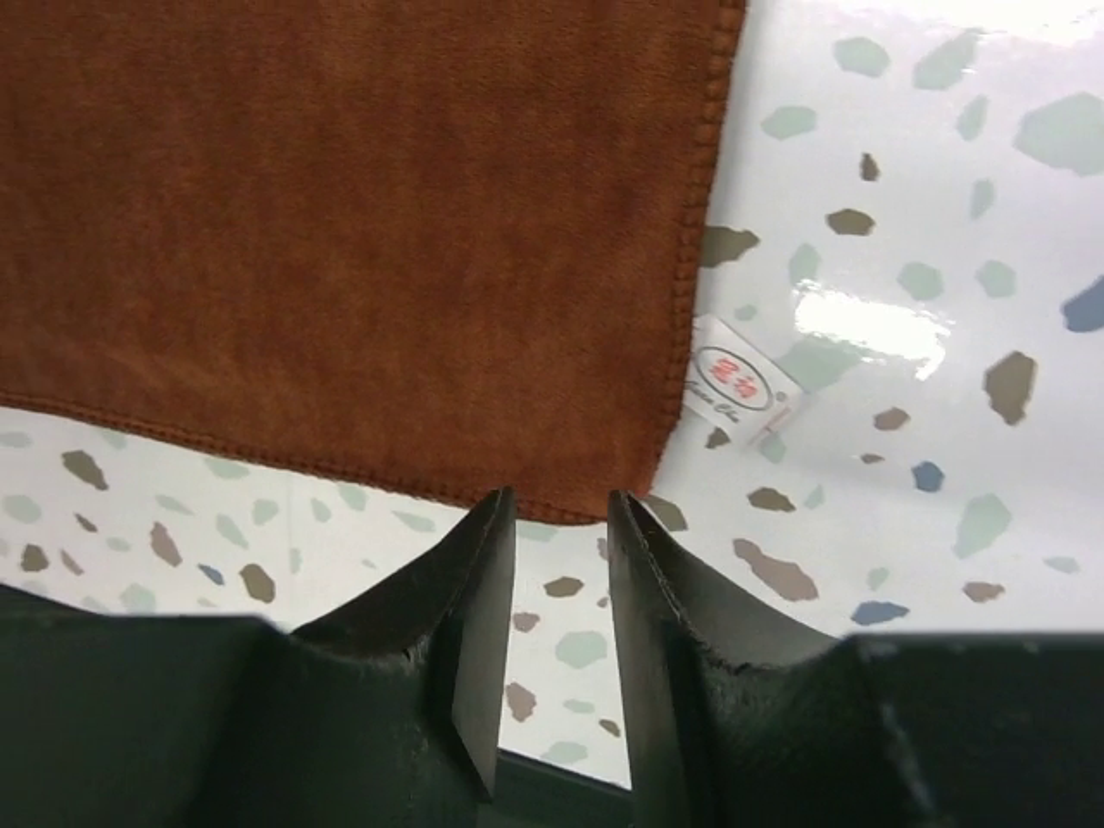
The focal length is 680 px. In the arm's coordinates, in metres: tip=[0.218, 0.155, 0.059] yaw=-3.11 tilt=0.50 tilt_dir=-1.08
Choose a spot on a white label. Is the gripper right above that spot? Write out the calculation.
White label: at (740, 378)
Where the gripper would land: (601, 418)
Error right in the picture ≈ 0.036 m
Error up in the picture ≈ 0.014 m
Picture right, in the arm's axes = (cos(yaw), sin(yaw)) = (cos(-3.11), sin(-3.11)) = (-1.000, -0.032)
Picture up, in the arm's axes = (-sin(yaw), cos(yaw)) = (0.032, -1.000)
Move = error right · picture right + error up · picture up = 0.036 · (-1.000, -0.032) + 0.014 · (0.032, -1.000) = (-0.036, -0.015) m
Target = tip + move = (0.218, 0.155) + (-0.036, -0.015) = (0.182, 0.140) m
Length of the move = √((-0.036)² + (-0.015)²) = 0.039 m
Lined up (within 0.02 m)? 0.039 ≥ 0.02, so no
